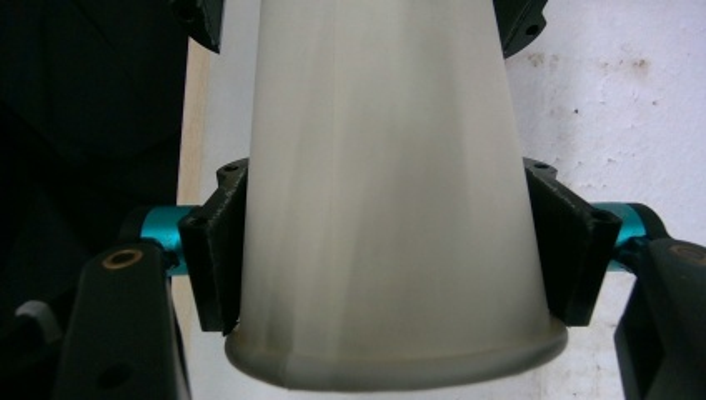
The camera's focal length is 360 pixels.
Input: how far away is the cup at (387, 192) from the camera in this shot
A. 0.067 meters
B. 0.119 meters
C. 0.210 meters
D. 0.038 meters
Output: A. 0.067 meters
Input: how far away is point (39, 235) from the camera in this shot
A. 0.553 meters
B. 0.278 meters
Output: B. 0.278 meters
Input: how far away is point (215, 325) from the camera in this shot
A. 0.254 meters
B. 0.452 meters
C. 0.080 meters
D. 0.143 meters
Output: C. 0.080 meters
